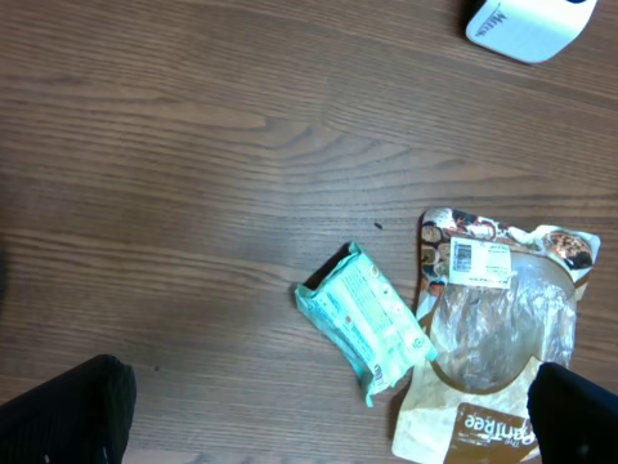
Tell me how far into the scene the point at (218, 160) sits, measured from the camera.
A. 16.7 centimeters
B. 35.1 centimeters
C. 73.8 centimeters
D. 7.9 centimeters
B
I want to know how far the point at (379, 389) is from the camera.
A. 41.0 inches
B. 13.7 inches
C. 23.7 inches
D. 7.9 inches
B
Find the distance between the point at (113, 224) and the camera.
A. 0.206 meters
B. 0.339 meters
B
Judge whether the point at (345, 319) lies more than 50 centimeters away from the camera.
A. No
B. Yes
A
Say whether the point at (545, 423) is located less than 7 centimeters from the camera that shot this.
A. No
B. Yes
A
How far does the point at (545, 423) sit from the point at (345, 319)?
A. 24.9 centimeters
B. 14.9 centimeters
A
